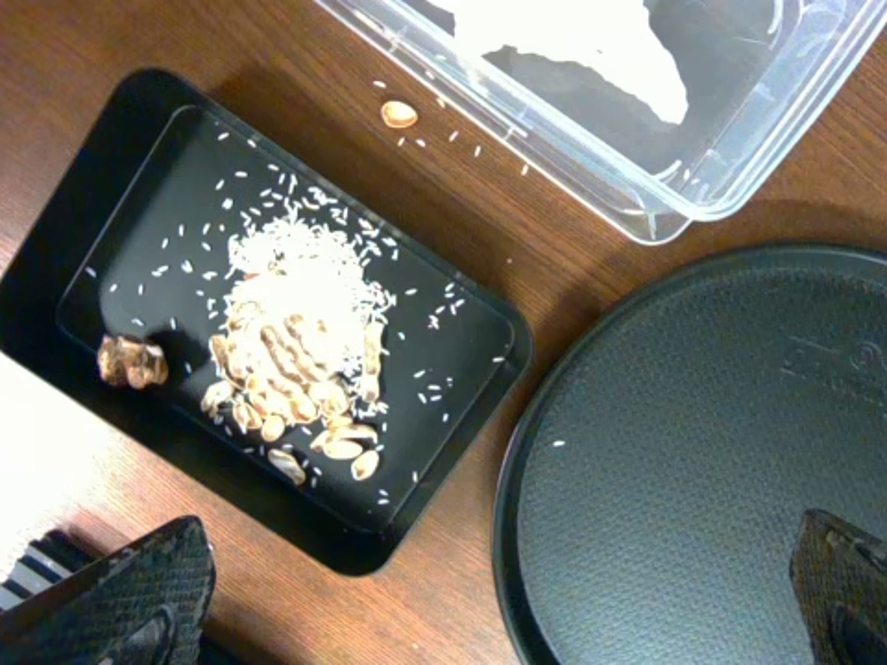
the small black tray at x=170, y=145 relative to gripper	Left 207 millimetres, then up 16 millimetres, then forward 307 millimetres
the round tray at x=799, y=379 offset left or right of the gripper	Right 183 millimetres
the round tray at x=799, y=379 approach-axis distance ahead of gripper	255 millimetres
